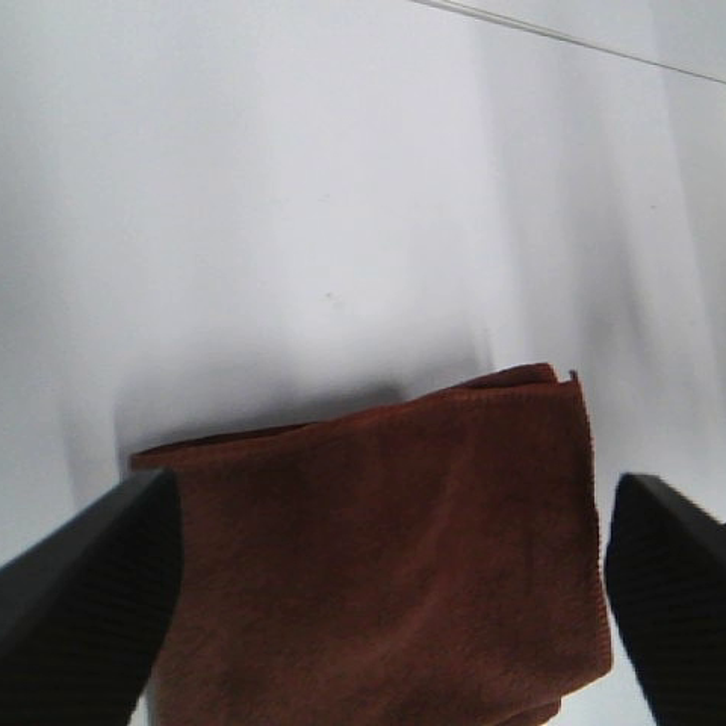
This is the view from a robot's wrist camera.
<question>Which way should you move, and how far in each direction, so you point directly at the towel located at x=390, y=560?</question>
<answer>About 0.1 cm to the left and 9.4 cm down.</answer>
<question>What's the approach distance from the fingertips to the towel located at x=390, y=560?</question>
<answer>11.2 cm along the approach axis.</answer>
